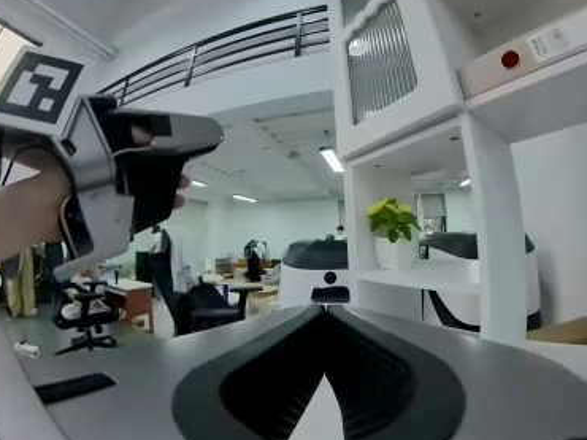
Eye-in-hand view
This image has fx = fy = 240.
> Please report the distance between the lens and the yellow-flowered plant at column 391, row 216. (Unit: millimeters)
487 millimeters.
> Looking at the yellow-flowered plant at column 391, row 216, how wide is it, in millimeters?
About 105 millimeters.
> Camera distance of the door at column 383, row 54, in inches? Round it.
The camera is 17 inches from the door at column 383, row 54.
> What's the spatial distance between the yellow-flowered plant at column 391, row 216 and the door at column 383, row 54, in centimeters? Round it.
33 centimeters or so.
